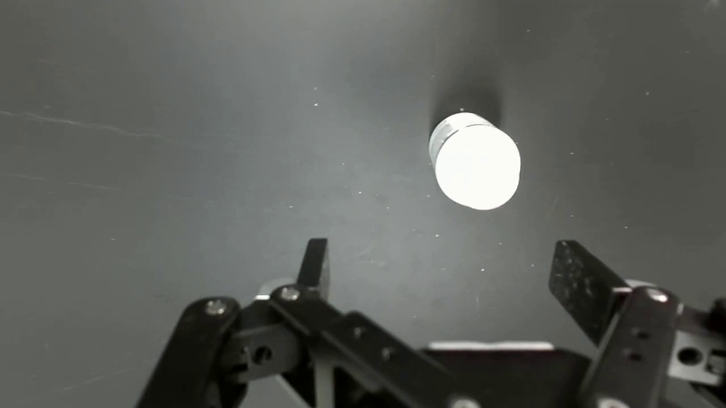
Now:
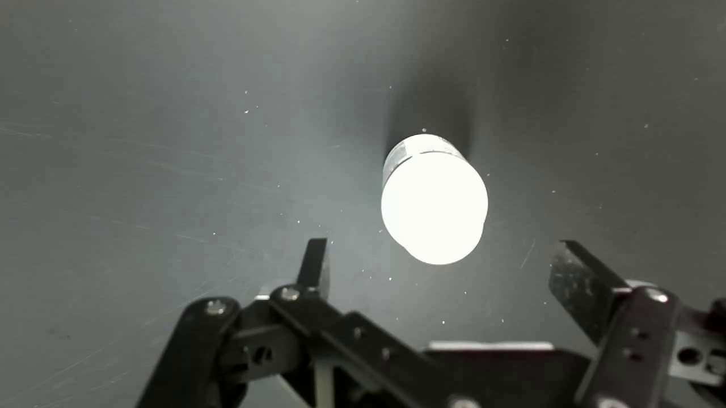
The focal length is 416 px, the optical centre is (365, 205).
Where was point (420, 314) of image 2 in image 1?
[464, 264]
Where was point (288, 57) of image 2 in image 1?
[349, 57]
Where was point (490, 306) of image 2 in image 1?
[523, 254]
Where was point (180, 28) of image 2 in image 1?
[261, 40]
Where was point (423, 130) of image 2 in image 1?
[461, 109]
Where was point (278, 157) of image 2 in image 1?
[342, 140]
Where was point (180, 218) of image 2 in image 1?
[263, 195]
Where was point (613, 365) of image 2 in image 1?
on the gripper
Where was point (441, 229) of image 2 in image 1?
[486, 183]
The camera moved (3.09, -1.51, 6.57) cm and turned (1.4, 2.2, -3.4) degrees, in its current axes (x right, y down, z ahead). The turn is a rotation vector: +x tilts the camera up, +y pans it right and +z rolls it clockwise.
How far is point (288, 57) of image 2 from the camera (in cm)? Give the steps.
Match in image 1: (349, 57)
Lens distortion: small
With the camera's turn undone = (349, 57) rotated by (-1.4, -2.2, 3.4) degrees = (342, 67)
Disparity in x = 342 - 288 = 54 px
Pixels from centre = 342 - 365 = -23 px
Depth = (focal length * move right - pixels from centre * move ahead) / disparity = (416 * 3.09 - (-23) * 6.57) / 54 = (1285.44 - (-151.11)) / 54 = 1436.55 / 54 = 26.6 cm
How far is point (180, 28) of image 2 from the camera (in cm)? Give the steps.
Match in image 1: (261, 40)
Lens distortion: small
With the camera's turn undone = (261, 40) rotated by (-1.4, -2.2, 3.4) degrees = (255, 44)
Disparity in x = 255 - 180 = 75 px
Pixels from centre = 255 - 365 = -110 px
Depth = (focal length * move right - pixels from centre * move ahead) / disparity = (416 * 3.09 - (-110) * 6.57) / 75 = (1285.44 - (-722.7)) / 75 = 2008.14 / 75 = 26.8 cm
